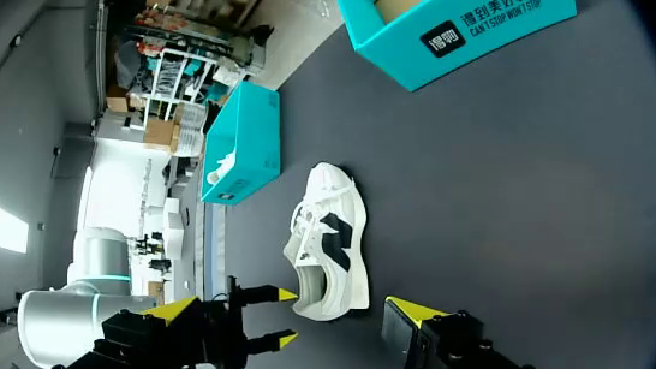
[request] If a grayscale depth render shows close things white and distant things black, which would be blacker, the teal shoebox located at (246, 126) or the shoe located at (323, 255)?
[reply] The teal shoebox.
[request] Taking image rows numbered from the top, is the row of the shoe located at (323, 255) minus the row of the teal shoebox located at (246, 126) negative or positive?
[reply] Positive.
